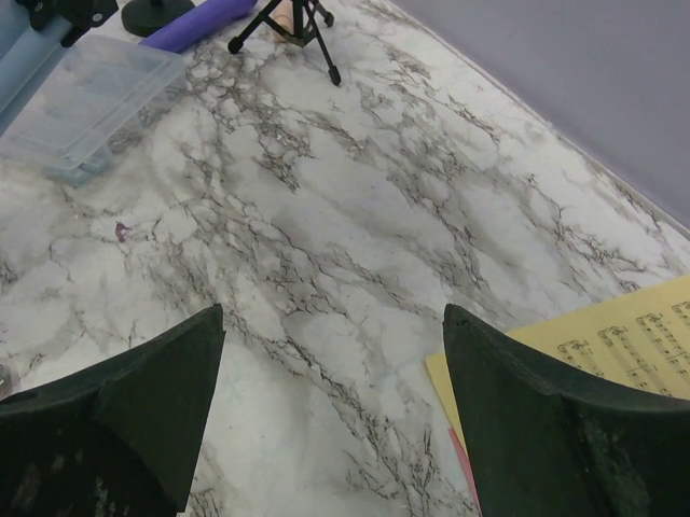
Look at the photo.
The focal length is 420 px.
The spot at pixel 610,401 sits 6.5 cm from the camera.
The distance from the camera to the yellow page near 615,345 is 35.1 cm.
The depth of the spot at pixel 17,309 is 34.6 cm.
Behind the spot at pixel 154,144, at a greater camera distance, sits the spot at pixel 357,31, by 16.7 cm.
